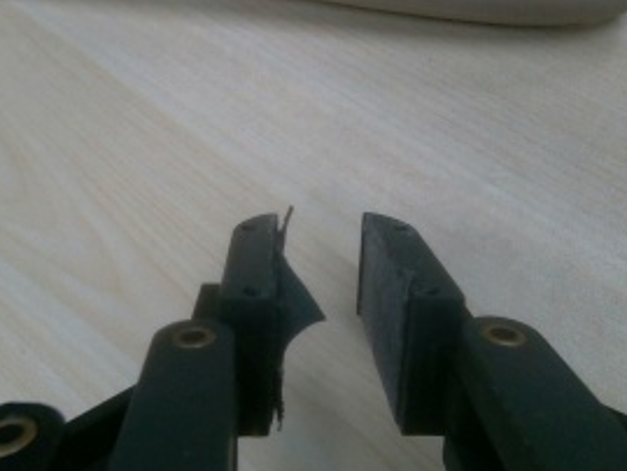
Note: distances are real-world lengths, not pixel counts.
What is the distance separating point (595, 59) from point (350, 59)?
0.209 feet

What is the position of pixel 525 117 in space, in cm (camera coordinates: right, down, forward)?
(5.5, -3.1, 13.6)

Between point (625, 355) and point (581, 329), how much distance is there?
0.033ft

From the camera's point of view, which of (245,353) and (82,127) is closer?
(245,353)

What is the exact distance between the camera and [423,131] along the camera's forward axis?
13.9 cm

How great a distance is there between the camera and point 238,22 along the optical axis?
15.6cm

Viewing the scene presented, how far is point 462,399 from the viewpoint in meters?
0.073

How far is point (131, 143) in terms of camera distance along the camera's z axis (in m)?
0.152

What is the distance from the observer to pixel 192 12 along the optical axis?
0.159 m

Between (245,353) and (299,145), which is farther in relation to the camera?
(299,145)

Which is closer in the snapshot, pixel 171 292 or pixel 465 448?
pixel 465 448

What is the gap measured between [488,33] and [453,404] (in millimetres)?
108

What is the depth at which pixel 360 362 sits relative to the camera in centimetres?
12.8

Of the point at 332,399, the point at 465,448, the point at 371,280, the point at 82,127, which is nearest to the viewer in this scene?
the point at 465,448

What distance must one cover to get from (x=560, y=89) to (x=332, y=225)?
0.069 m

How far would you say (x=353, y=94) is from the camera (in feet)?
0.474

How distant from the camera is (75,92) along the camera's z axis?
6.29 inches

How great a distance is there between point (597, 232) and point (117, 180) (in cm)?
13.1

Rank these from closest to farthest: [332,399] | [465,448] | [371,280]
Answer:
[465,448] < [371,280] < [332,399]

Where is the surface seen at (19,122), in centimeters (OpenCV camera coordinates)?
(-9.8, -3.8, 16.1)

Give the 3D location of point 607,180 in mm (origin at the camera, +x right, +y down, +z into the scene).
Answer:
(72, -14, 129)

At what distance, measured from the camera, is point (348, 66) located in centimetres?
14.7

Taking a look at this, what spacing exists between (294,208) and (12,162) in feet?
0.316
